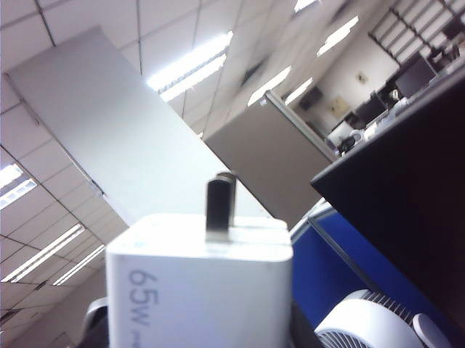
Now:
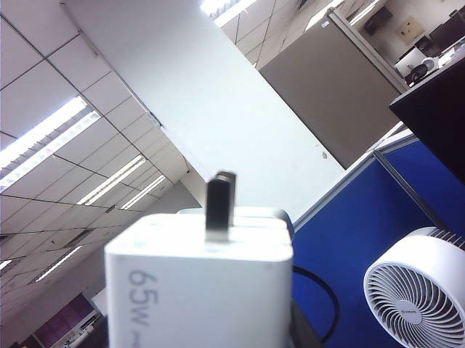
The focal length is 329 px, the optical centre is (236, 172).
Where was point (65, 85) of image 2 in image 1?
[2, 153]
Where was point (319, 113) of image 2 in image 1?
[262, 180]
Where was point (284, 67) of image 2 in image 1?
[228, 138]
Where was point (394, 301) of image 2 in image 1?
out of view
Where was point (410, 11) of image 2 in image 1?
[337, 92]
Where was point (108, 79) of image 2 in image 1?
[48, 147]
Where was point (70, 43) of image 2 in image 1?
[10, 111]
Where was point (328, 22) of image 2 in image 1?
[266, 100]
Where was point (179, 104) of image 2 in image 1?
[123, 172]
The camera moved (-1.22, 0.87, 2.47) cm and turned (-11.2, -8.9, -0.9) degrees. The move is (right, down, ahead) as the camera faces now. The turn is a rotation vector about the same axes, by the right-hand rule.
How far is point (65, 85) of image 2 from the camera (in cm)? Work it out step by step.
Match in image 1: (2, 153)
Lens distortion: small
Corrected for the turn = (2, 153) rotated by (11.2, 8.9, 0.9) degrees = (67, 88)
Shift in y = 88 - 85 = 3 px, too small to triangulate
Depth by eye ≈ 247.3 cm
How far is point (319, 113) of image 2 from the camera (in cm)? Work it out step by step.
Match in image 1: (262, 180)
Lens distortion: small
Corrected for the turn = (262, 180) rotated by (11.2, 8.9, 0.9) degrees = (316, 115)
Shift in x = 316 - 319 = -3 px, too small to triangulate
Depth by eye ≈ 194.1 cm
